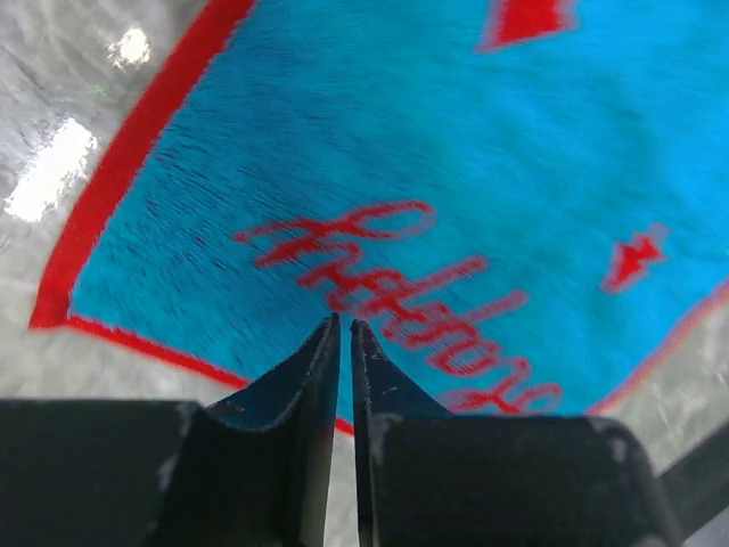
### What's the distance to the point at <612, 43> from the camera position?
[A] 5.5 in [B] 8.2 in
A

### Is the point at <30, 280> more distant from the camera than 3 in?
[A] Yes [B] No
A

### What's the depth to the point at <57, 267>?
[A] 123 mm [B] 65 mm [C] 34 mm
A

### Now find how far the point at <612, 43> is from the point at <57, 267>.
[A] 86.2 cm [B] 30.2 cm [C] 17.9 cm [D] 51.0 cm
C

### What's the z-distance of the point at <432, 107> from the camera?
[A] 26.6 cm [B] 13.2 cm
B

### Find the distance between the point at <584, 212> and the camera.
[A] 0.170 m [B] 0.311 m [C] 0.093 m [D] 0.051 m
A

